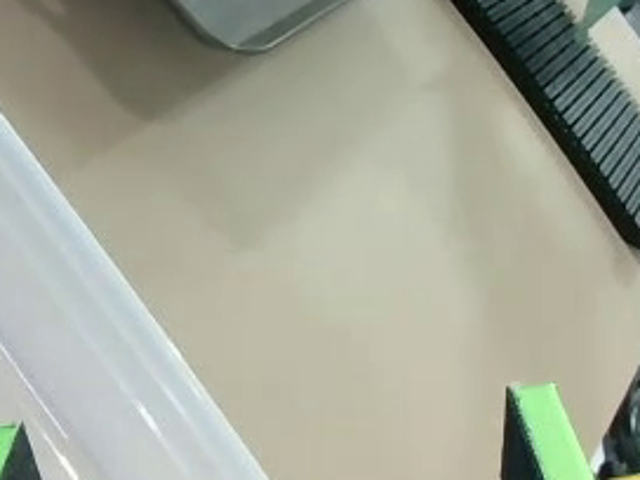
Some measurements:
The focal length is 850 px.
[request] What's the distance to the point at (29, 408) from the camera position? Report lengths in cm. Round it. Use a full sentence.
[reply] In camera coordinates, the point at (29, 408) has a depth of 46 cm.
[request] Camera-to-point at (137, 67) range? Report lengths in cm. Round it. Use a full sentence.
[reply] The point at (137, 67) has a depth from the camera of 68 cm.
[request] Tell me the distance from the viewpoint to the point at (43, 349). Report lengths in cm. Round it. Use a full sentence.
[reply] The distance between the lens and the point at (43, 349) is 45 cm.
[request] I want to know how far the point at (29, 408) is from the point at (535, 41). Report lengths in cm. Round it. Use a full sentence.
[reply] The segment joining the point at (29, 408) and the point at (535, 41) has a length of 84 cm.
